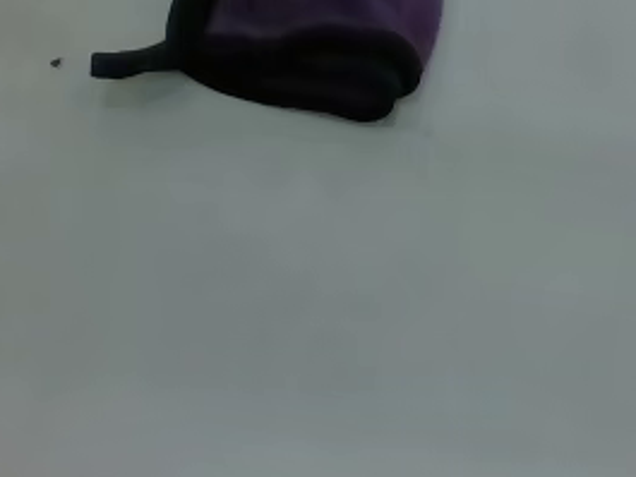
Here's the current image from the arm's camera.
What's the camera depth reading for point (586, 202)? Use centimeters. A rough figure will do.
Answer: 54 cm.
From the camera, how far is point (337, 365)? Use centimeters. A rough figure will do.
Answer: 52 cm.
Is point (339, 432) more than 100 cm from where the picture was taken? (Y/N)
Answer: N.
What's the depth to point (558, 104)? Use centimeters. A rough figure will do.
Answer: 57 cm.
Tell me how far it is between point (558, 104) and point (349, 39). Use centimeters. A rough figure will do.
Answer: 9 cm.
